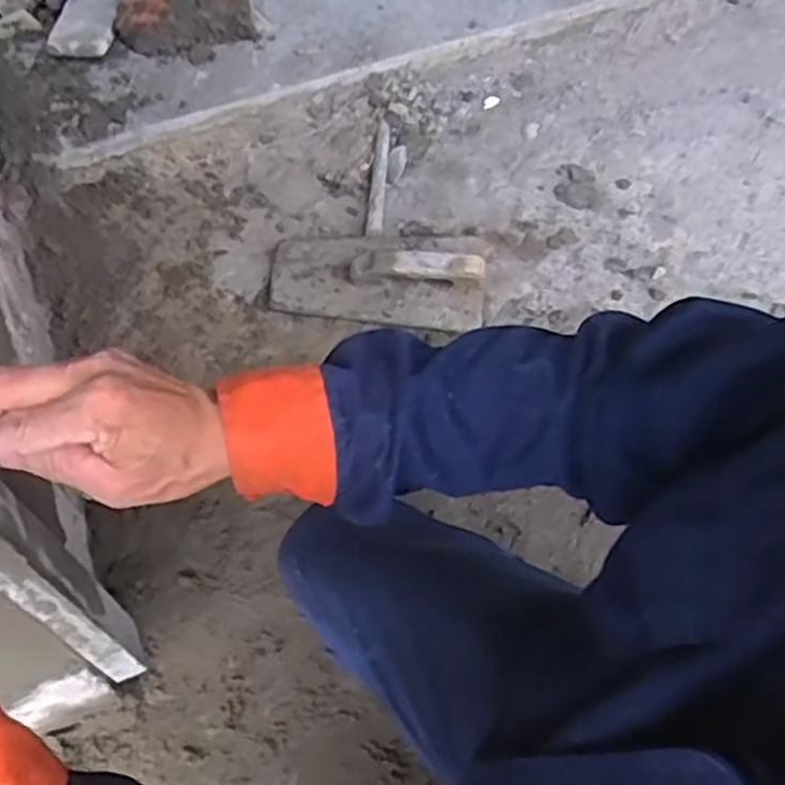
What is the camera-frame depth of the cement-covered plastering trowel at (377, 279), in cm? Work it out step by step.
Edges: (269, 280), (484, 287)
Real span parallel to the image plane ≈ 28.2 cm
Span in pixels = sqrt((484 - 269)^2 + (287 - 280)^2) = 215 px
Focal length ≈ 800 px
Distance = focal length * real span / span in pixels = 800 * 28.2 / 215 = 104.9 cm
